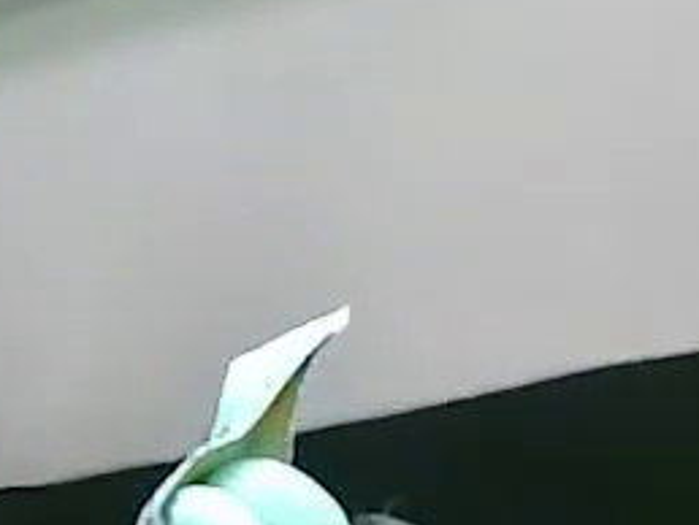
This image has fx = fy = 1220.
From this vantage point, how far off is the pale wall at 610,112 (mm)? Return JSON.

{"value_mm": 444}

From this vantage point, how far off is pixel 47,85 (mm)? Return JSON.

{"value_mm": 457}

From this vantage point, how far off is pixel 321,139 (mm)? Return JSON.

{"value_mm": 465}

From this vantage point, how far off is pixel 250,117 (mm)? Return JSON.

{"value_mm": 460}

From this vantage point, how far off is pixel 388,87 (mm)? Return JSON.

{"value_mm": 447}

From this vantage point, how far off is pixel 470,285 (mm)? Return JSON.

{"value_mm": 507}

